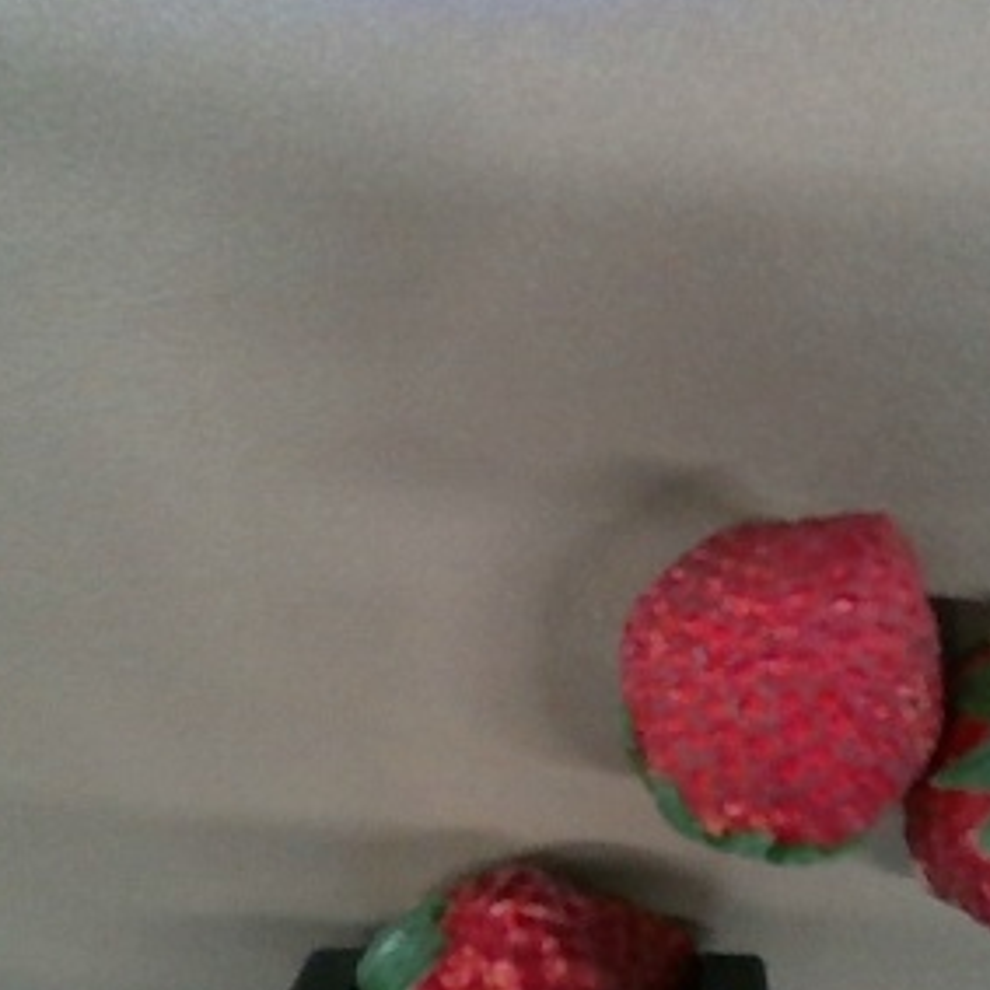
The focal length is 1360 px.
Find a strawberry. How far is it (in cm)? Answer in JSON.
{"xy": [781, 648], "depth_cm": 12.0}
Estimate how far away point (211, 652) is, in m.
0.14
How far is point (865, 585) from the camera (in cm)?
12.1
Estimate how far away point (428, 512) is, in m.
0.14
